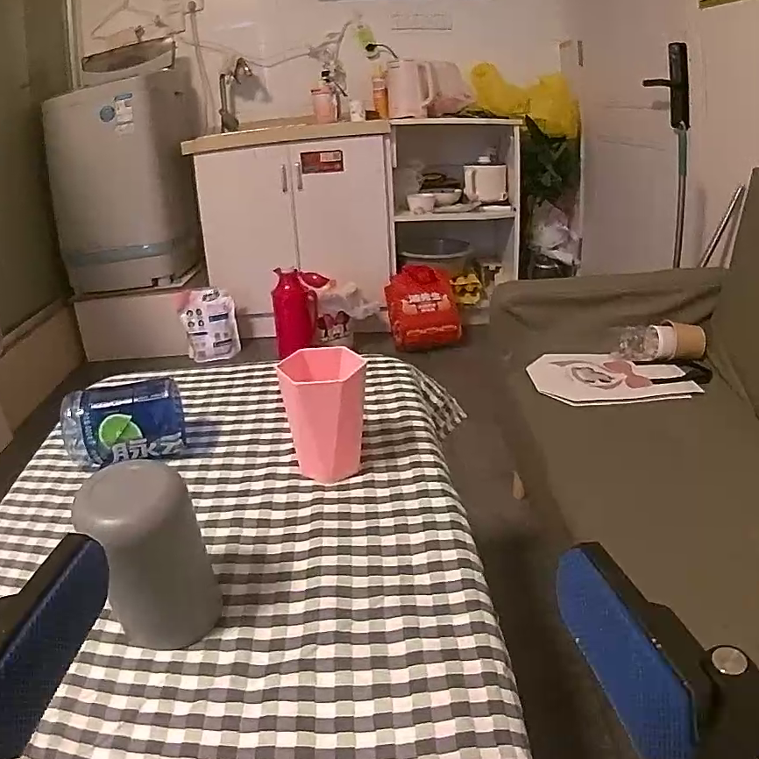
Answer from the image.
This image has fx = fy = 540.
Which lies at a shorter distance from the camera: the pink cup at pixel <333, 443> or the red bottle at pixel <294, 300>?
pink cup
Using depth, how far is the gray cup at pixel <162, 589> from the pink cup at pixel <333, 443> (millimeters)? Digits only.
182
Ignore everything else; how wide is the pink cup at pixel <333, 443> (millimeters)? Digits only.
57
Which is nearest the camera out of the blue bottle at pixel <114, 422> and the gray cup at pixel <162, 589>?
gray cup
